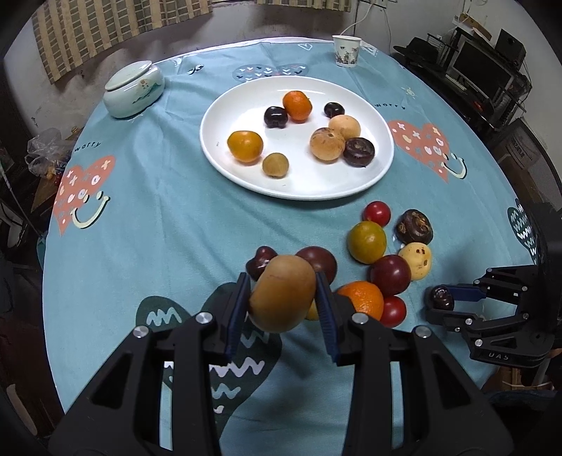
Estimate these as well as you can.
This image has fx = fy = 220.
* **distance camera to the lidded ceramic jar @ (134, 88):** 27 centimeters
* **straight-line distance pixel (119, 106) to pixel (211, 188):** 29 centimeters
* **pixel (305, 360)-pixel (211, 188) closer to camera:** Pixel (305, 360)
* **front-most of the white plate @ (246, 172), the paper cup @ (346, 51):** The white plate
